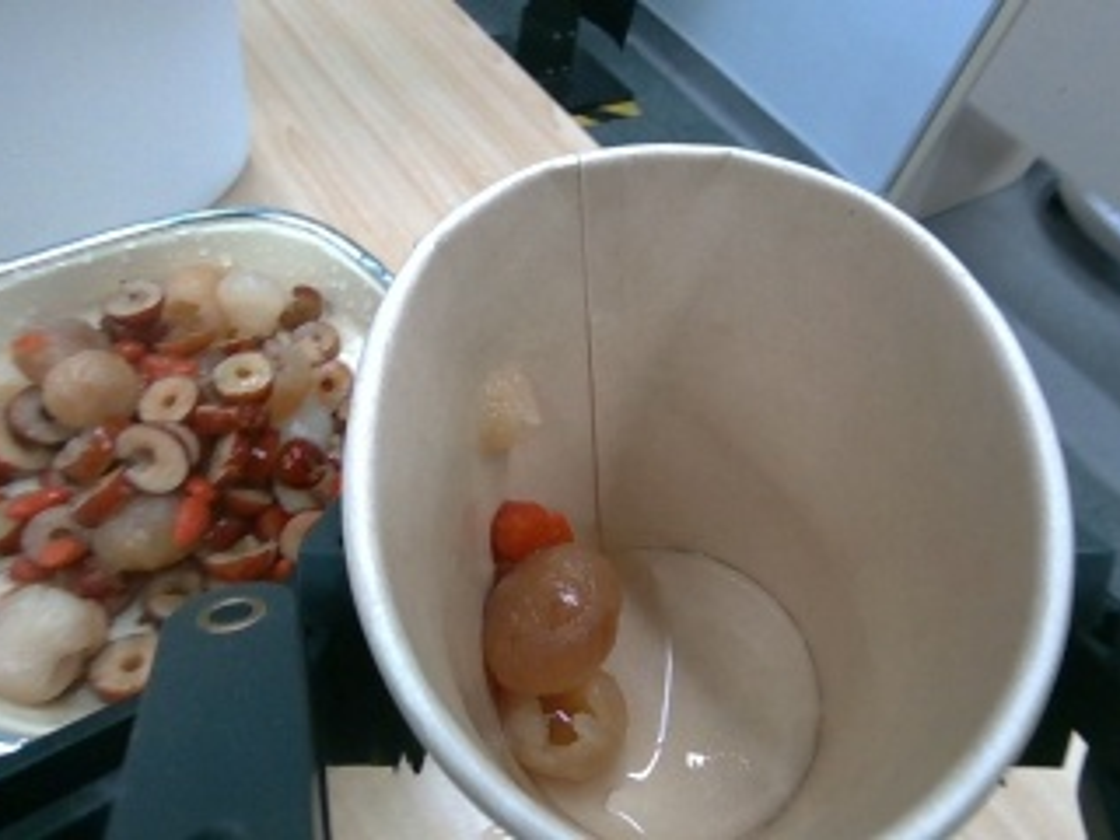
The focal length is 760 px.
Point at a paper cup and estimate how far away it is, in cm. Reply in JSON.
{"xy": [792, 446], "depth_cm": 12.6}
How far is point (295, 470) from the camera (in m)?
0.195
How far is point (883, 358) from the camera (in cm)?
9.6
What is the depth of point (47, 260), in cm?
21.2
